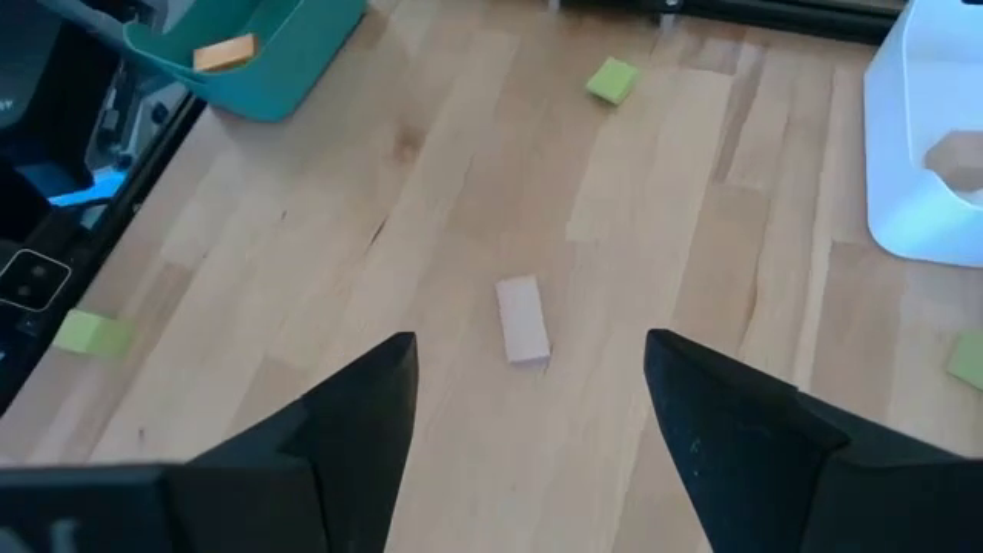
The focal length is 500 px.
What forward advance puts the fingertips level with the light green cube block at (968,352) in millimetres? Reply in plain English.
Estimated 185 millimeters.
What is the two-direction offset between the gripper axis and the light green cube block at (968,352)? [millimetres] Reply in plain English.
Shift 300 millimeters right and 104 millimeters down.
